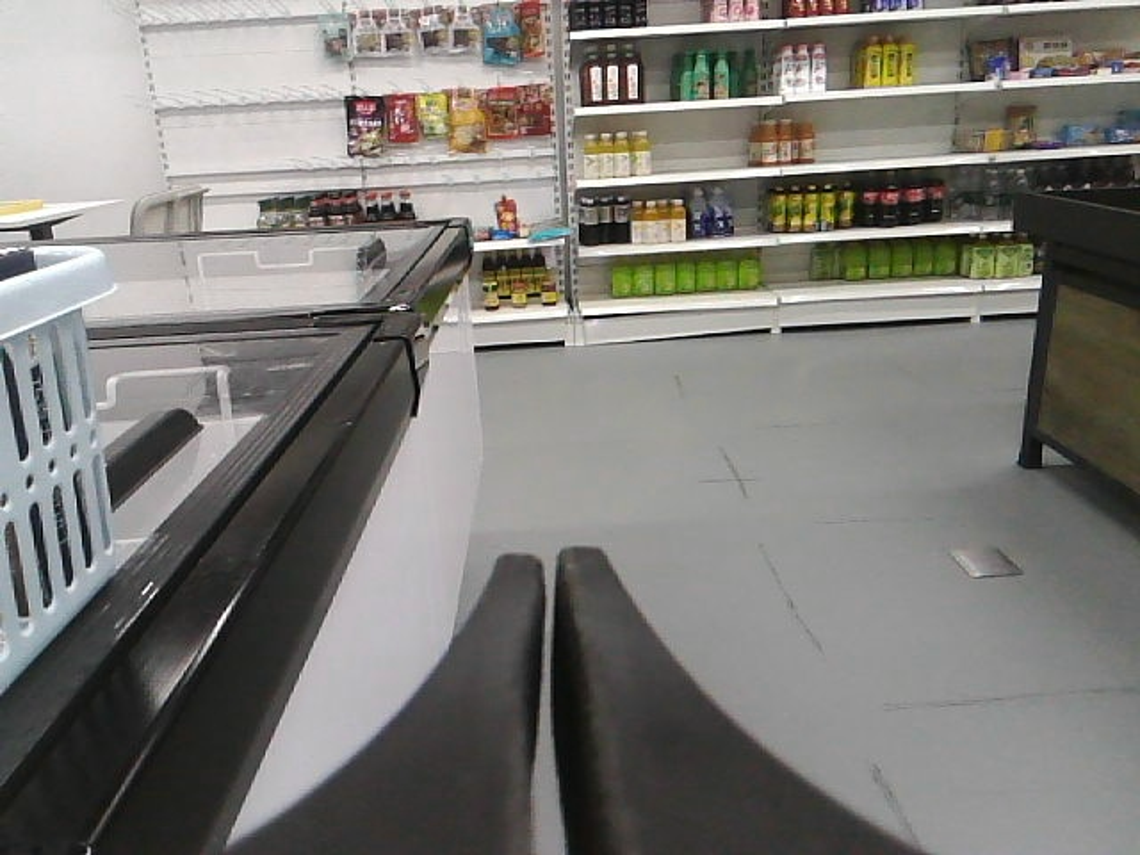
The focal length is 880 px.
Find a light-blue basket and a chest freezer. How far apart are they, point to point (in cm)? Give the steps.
Light-blue basket: at (43, 455), depth: about 35.0 cm
Chest freezer: at (266, 444), depth: about 57.8 cm
Gap across the image: about 1.7 cm
Depth gap = 57.8 - 35.0 = 22.8 cm
Straight-line distance = sqrt(gap across the image^2 + depth gap^2) = sqrt(1.7^2 + 22.8^2) = 22.9 cm
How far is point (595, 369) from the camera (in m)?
3.652
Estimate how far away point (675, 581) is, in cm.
200.2
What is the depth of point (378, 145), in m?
4.066
